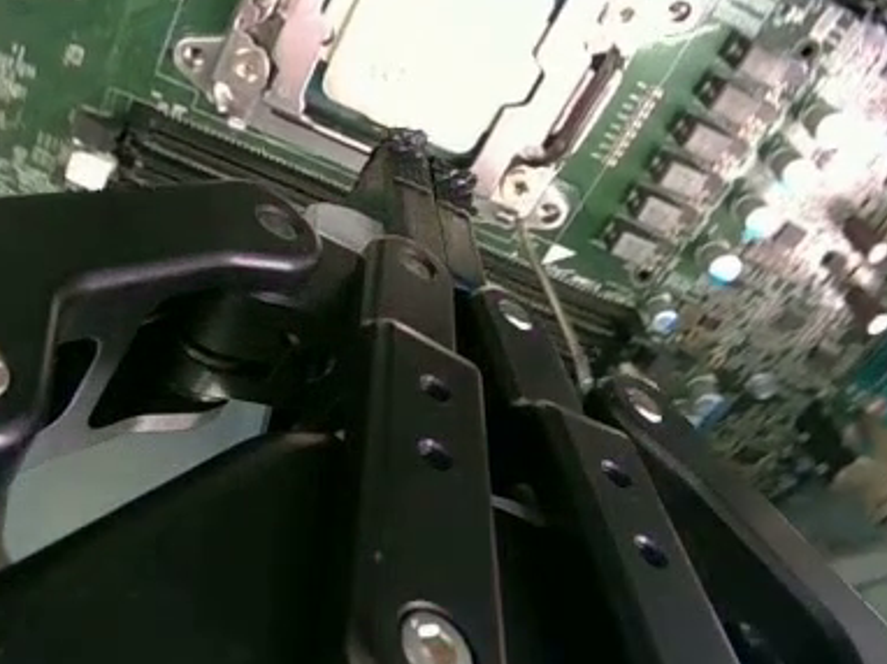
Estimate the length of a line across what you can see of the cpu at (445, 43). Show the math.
Physical span ≈ 4.3 cm
Edges: (358, 3), (533, 84)
Span in pixels = √((533 - 358)² + (84 - 3)²) = 193 px
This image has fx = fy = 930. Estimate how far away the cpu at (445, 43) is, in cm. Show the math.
Depth = focal length × physical span / span in pixels = 930 × 4.3 / 193 = 20.7 cm
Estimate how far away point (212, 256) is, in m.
0.100
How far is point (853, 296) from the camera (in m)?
0.237
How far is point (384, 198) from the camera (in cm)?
14.6
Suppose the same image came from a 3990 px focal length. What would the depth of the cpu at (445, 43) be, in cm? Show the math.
Depth = focal length × physical span / span in pixels = 3990 × 4.3 / 193 = 88.9 cm
